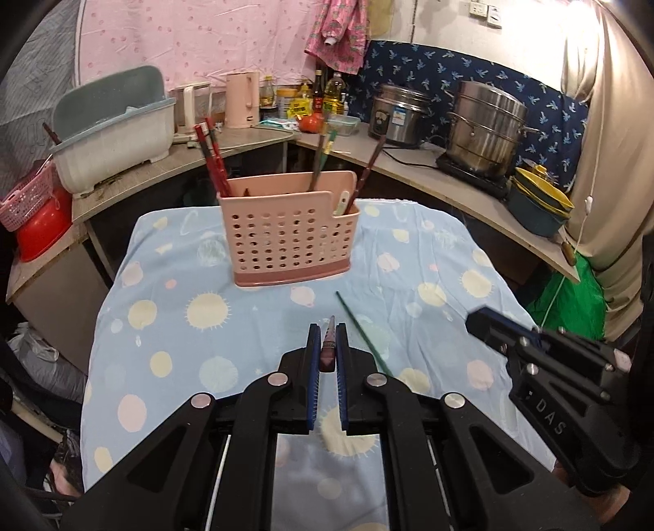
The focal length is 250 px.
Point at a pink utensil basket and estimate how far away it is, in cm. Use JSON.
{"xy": [285, 233], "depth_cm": 31.9}
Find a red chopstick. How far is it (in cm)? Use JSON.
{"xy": [212, 164], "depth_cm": 22.5}
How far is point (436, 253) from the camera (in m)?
0.453
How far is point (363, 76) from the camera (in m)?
1.093
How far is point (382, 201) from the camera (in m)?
0.581
